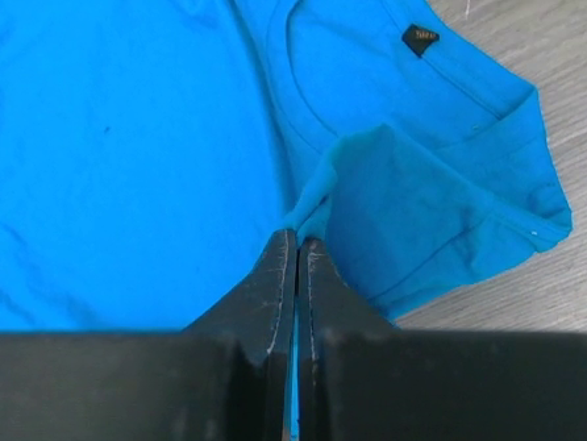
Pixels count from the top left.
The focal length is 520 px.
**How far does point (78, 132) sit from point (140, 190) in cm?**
7 cm

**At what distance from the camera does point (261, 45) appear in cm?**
32 cm

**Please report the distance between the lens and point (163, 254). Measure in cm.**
34 cm

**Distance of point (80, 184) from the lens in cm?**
36 cm

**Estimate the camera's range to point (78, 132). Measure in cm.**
37 cm

